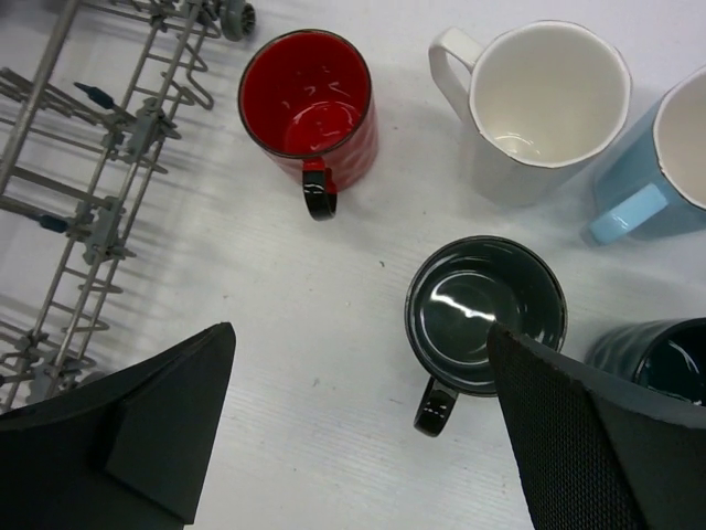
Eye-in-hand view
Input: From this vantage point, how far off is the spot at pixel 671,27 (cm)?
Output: 33.3 cm
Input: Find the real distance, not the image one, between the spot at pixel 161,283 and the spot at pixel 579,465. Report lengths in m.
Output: 0.344 m
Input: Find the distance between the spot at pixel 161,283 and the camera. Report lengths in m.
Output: 0.357 m
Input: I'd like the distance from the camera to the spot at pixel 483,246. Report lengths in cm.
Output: 25.4 cm
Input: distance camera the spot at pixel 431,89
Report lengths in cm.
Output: 35.0 cm
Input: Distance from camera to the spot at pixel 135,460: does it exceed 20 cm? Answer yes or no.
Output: no
